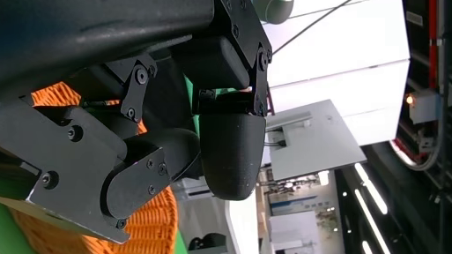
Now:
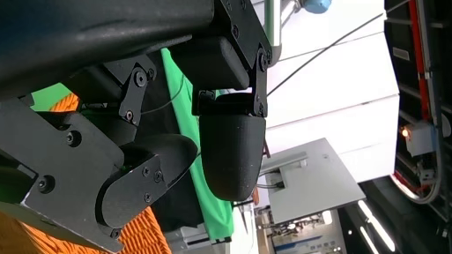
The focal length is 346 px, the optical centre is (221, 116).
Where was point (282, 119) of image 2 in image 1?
[289, 78]
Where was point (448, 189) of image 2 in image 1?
[445, 157]
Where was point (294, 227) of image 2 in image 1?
[291, 186]
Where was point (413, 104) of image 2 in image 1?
[421, 71]
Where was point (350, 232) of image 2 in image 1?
[344, 194]
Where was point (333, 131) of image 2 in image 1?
[339, 93]
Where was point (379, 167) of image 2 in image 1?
[380, 132]
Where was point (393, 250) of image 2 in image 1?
[385, 212]
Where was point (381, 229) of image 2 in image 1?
[375, 192]
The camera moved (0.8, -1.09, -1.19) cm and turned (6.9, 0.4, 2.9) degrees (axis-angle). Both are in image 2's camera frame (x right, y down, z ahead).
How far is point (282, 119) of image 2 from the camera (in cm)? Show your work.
Same point in image 1: (289, 78)
Lens distortion: small
Without the rotation = (289, 78) rotated by (-6.9, -0.4, -2.9) degrees = (285, 117)
Parallax in x = 285 − 282 = 3 px, too small to triangulate
Depth ≈ 202.2 cm
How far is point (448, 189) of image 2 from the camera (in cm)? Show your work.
Same point in image 1: (445, 157)
Lens distortion: small
Without the rotation = (445, 157) rotated by (-6.9, -0.4, -2.9) degrees = (449, 188)
Parallax in x = 449 − 448 = 1 px, too small to triangulate
Depth ≈ 398.4 cm
